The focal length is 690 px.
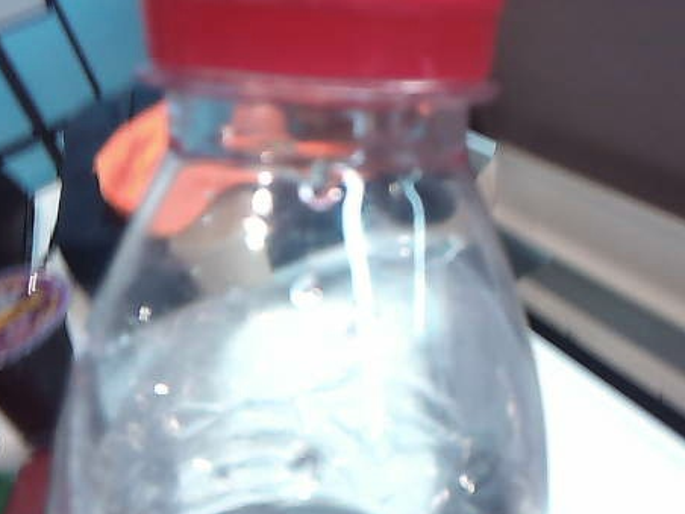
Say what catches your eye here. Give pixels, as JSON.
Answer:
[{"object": "clear bottle", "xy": [309, 401]}]

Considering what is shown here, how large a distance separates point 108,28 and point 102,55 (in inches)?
3.73

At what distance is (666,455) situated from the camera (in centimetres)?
36.8

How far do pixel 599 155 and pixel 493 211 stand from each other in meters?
0.108

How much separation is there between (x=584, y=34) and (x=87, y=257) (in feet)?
1.363

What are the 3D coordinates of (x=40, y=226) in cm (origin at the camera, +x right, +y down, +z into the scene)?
(-32.1, -3.2, 75.6)

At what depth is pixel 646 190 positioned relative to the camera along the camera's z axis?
1.623ft

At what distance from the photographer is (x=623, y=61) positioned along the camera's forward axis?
0.450 meters

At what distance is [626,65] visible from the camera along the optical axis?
1.479 feet

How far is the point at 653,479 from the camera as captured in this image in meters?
0.360

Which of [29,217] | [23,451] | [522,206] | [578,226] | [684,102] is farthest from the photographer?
[29,217]

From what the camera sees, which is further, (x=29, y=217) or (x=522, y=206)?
(x=29, y=217)

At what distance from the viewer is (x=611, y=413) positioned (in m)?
0.400

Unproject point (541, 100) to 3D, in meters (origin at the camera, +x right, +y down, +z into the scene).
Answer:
(0.160, -0.125, 0.547)

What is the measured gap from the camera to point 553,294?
0.495 m

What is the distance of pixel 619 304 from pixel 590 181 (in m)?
0.123

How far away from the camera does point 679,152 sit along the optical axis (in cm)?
44.9
